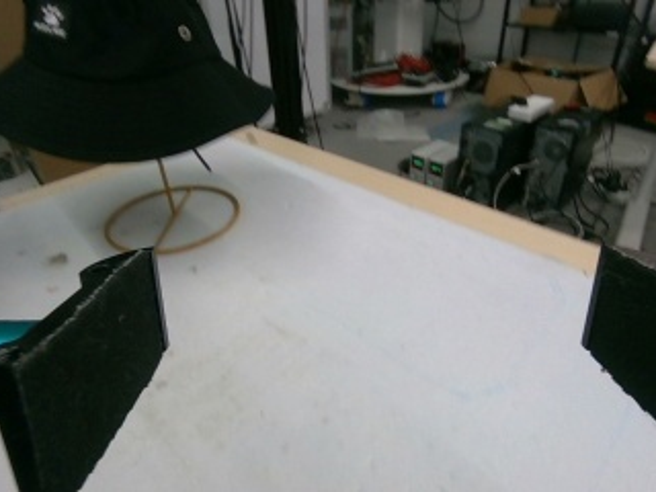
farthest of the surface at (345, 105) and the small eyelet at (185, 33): the surface at (345, 105)
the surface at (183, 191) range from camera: 24 inches
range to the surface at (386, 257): 18 inches
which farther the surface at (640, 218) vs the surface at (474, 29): the surface at (474, 29)
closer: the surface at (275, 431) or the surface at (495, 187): the surface at (275, 431)
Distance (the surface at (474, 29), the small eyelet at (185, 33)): 134 inches
